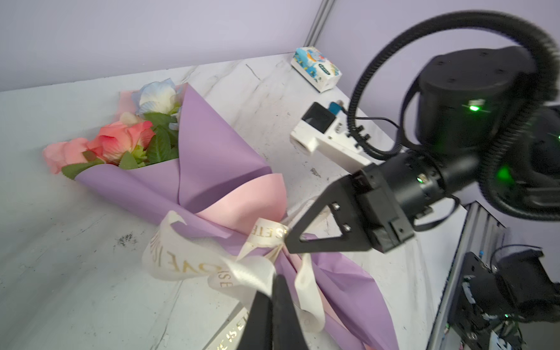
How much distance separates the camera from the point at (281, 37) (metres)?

0.690 metres, roughly.

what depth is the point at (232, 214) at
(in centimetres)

About 27.5 centimetres.

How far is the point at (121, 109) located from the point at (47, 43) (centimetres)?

Close to 13.6 centimetres.

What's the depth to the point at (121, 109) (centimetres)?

Approximately 38.2 centimetres.

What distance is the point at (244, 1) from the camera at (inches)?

Maybe 20.2 inches.

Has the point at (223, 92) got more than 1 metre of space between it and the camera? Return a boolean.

false

